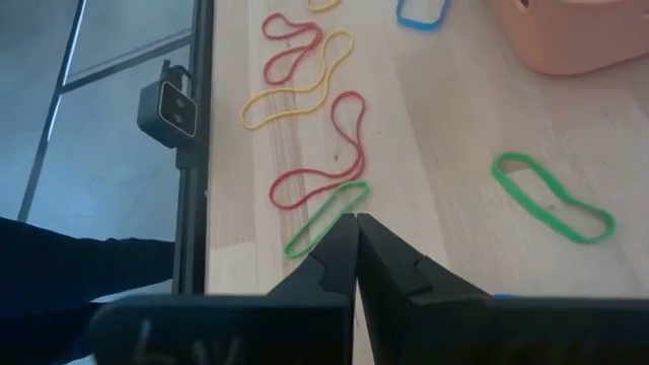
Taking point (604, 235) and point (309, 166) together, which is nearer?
point (604, 235)

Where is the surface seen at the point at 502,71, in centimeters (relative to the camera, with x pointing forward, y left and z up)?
(25.4, -13.9, 8.5)

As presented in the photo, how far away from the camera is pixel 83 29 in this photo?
211.3 cm

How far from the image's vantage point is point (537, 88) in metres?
0.240

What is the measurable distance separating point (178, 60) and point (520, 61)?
1.139 feet

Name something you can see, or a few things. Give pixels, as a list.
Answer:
- green band (325, 220)

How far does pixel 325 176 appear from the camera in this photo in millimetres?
267

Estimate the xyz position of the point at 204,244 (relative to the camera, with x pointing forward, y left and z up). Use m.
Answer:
(0.282, 0.101, -0.054)

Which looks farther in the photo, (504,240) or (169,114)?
(169,114)

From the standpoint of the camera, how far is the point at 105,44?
6.413 ft

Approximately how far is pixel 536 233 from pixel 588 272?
3.2 cm

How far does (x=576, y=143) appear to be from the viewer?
21.8 cm

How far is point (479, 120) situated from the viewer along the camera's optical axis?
0.804 feet

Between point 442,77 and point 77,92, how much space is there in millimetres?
2209

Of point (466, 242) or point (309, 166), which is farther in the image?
point (309, 166)

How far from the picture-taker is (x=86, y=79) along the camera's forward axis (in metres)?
1.871

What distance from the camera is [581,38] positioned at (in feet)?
0.632

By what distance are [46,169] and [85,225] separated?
51.0 cm
